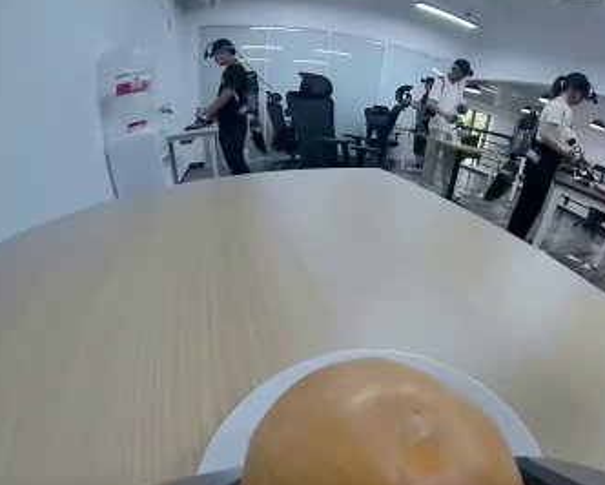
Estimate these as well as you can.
Which is closest to the camera between the small white plate at (228, 434) and the point at (219, 321)? the small white plate at (228, 434)
Given 50 centimetres, is the point at (525, 276) nearer the camera than that? (yes/no) yes
From this vantage point, how far off is the point at (554, 314) (cm)? Round it. 16 centimetres
is the camera less than 6 centimetres away from the point at (175, 374)
(yes/no) no
distance camera the point at (252, 192)
Answer in cm. Round it. 49 centimetres
How far off is the point at (389, 75) from whoever took this picture (cm)? Round it. 479 centimetres
Range to the point at (589, 230) (cm)? Round it. 276 centimetres
